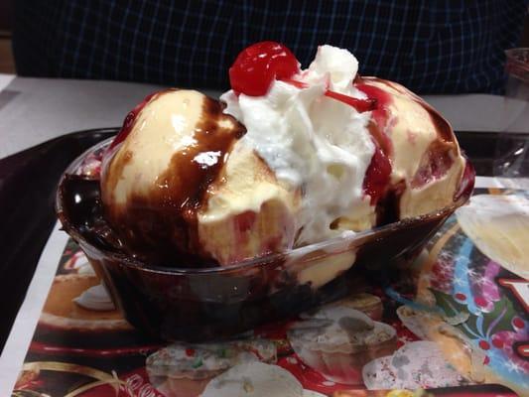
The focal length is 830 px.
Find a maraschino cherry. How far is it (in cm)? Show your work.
Pixel: (261, 67)
Edges: (230, 82), (293, 54)
Span in the image = √((293 - 230)² + (82 - 54)²) = 69 px
Actual span ≈ 2.7 cm
Distance = focal length × actual span / span in the image = 830 × 2.7 / 69 = 32.5 cm
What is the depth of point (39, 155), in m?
0.411
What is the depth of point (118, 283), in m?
0.308
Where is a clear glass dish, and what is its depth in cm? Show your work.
Pixel: (237, 282)
Edges: (97, 273), (425, 243)
Span in the image = √((425 - 97)² + (273 - 243)²) = 329 px
Actual span ≈ 12.4 cm
Distance = focal length × actual span / span in the image = 830 × 12.4 / 329 = 31.3 cm
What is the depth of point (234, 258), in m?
0.304
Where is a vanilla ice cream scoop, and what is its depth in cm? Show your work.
Pixel: (193, 186)
Edges: (119, 136), (282, 249)
Span in the image = √((282 - 119)² + (249 - 136)²) = 198 px
Actual span ≈ 7.2 cm
Distance = focal length × actual span / span in the image = 830 × 7.2 / 198 = 30.2 cm
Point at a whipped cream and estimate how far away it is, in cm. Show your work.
Pixel: (314, 141)
Edges: (298, 73), (335, 234)
Span in the image = √((335 - 298)² + (234 - 73)²) = 165 px
Actual span ≈ 6.3 cm
Distance = focal length × actual span / span in the image = 830 × 6.3 / 165 = 31.7 cm
